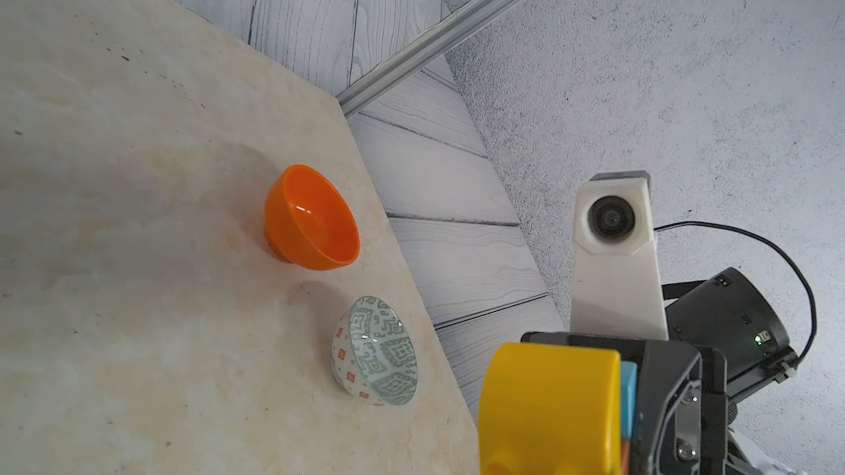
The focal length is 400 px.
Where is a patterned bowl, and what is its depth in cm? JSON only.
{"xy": [372, 349], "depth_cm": 47.3}
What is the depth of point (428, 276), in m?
0.741
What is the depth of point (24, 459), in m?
0.196
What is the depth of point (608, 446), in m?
0.088
